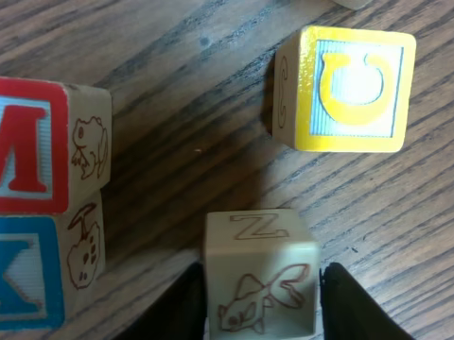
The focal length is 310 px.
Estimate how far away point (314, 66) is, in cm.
7.0
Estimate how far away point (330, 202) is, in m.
0.113
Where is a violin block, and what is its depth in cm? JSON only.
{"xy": [31, 256], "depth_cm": 7.2}
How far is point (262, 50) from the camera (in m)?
0.099
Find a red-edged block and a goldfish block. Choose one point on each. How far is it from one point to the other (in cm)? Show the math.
Red-edged block: pixel (34, 123), depth ≈ 6.6 cm
Goldfish block: pixel (261, 245), depth ≈ 7.9 cm
Gap across the image ≈ 5.7 cm
Depth gap = 7.9 − 6.6 = 1.3 cm
Total distance = √(gap across the image² + depth gap²) = √(5.7² + 1.3²) = 5.8 cm
